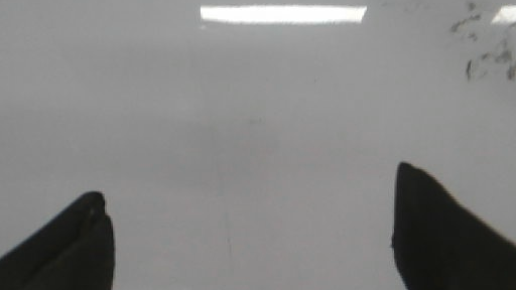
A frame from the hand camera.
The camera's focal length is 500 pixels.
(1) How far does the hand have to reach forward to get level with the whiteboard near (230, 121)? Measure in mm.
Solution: 241
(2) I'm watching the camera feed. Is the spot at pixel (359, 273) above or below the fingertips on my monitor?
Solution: below
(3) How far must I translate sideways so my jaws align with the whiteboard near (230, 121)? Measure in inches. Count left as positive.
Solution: +0.7
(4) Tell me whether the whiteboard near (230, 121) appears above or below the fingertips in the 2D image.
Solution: above
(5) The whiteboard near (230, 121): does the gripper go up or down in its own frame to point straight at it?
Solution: down
